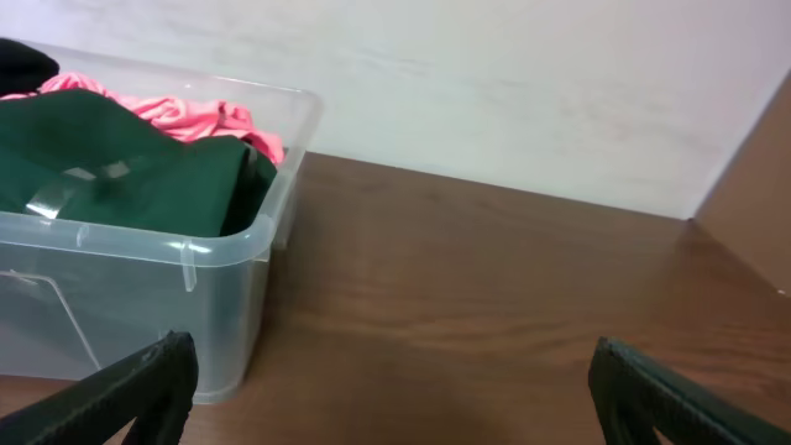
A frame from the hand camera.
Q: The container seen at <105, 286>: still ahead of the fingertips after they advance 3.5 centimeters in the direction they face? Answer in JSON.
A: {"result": true}
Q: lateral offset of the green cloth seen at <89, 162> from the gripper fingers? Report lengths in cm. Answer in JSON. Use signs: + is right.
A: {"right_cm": -16.6}
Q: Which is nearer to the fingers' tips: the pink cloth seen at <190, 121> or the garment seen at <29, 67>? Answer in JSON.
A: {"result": "pink cloth"}
